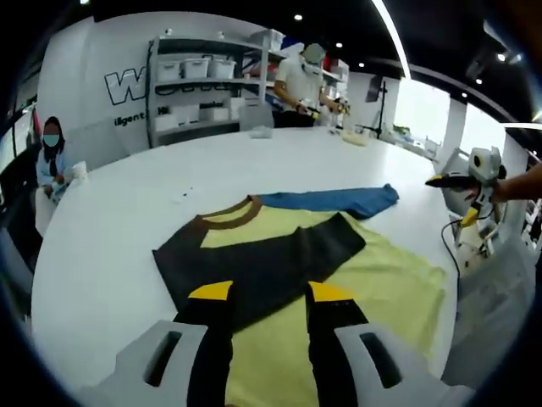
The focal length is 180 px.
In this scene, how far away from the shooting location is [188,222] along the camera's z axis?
0.961 ft

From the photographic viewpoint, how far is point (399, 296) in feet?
0.611

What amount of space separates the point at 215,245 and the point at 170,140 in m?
2.398

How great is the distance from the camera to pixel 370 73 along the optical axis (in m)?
3.918

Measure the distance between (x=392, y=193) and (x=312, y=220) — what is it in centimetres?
32.2

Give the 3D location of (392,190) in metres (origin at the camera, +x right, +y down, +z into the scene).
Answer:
(0.374, -0.041, 0.481)

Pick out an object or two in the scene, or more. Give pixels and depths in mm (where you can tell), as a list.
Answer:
- brown collar (229, 214): 324 mm
- yellow shirt (380, 279): 216 mm
- round white table (110, 255)

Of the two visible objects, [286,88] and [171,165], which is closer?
[171,165]

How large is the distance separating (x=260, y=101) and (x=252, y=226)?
244.6 centimetres

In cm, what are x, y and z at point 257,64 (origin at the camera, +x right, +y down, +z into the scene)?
(-30.0, -240.7, 242.2)

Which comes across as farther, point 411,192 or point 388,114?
point 388,114

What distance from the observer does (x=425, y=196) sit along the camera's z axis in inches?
19.56

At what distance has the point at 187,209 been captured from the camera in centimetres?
33.4

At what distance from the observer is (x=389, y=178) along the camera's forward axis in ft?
1.963

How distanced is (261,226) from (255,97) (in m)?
3.126

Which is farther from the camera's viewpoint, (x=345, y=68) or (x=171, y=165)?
(x=345, y=68)

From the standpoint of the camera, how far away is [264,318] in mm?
168

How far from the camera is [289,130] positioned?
1286 millimetres
